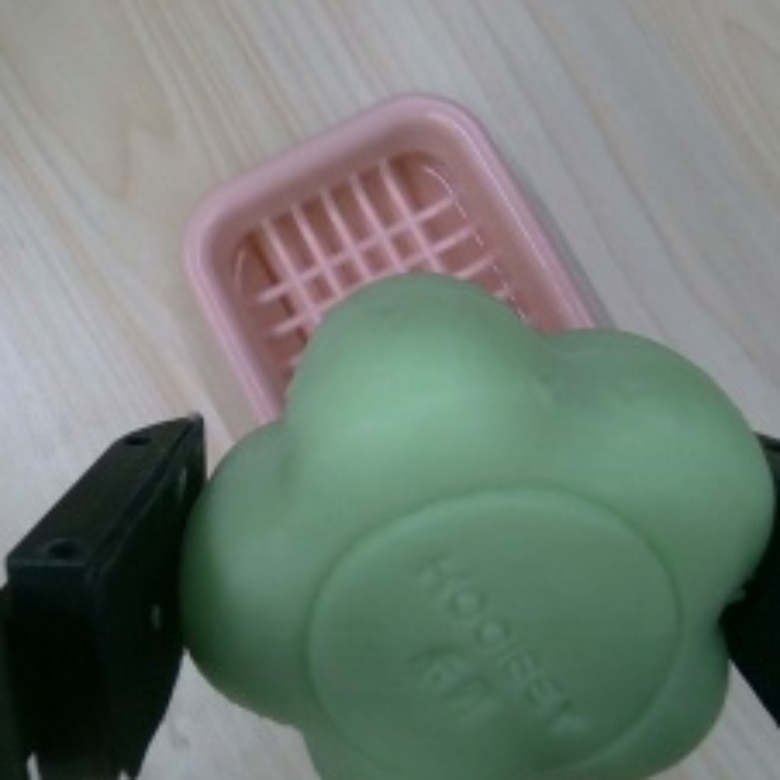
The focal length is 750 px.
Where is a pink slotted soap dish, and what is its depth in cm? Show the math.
Pixel: (374, 232)
Endpoints: (220, 350), (526, 197)
Apparent span = √((526 - 220)² + (350 - 197)²) = 342 px
True span ≈ 8.7 cm
Distance from the camera = focal length · true span / apparent span = 750 · 8.7 / 342 = 19.1 cm
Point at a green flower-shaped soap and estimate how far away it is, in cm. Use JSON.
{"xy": [478, 557], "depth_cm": 7.0}
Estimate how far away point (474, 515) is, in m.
0.07
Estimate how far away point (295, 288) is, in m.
0.20
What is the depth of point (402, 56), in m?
0.23
